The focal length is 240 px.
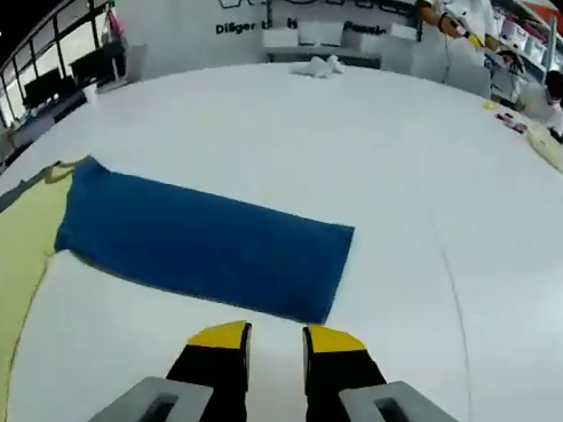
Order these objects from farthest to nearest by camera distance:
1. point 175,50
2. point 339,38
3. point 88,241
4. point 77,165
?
point 175,50 > point 339,38 > point 77,165 > point 88,241

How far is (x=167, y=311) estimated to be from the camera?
0.150m

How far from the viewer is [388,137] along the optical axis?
327 millimetres

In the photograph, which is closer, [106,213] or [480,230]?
[480,230]

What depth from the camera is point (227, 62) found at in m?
2.180

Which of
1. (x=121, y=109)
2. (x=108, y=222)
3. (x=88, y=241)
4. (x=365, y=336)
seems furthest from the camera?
(x=121, y=109)

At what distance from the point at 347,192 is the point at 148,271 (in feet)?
0.651

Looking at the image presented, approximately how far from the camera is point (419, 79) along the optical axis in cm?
69.8

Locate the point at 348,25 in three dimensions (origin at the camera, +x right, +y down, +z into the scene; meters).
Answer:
(0.674, -1.815, 1.796)

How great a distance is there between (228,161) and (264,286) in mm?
173

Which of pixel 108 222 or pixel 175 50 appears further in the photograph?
pixel 175 50

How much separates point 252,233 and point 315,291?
0.236 ft

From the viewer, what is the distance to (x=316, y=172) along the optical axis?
0.264 meters

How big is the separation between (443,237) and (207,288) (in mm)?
210

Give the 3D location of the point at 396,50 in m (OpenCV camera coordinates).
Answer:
(0.900, -1.236, 1.417)

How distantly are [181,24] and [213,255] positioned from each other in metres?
2.740

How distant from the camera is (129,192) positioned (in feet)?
0.809

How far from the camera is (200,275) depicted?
0.564 feet

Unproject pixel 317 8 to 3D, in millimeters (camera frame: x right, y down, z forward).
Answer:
(370, -1956, 1714)

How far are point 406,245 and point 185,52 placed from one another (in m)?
2.770

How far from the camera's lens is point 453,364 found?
0.109 meters

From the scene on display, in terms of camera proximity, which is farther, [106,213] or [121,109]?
[121,109]

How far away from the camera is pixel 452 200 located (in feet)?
0.741
